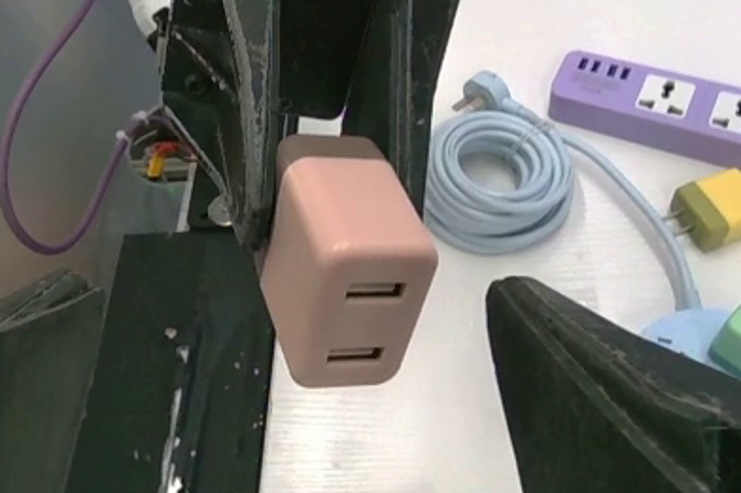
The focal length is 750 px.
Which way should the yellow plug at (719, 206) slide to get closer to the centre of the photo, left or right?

left

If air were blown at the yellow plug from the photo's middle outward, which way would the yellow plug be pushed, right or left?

right

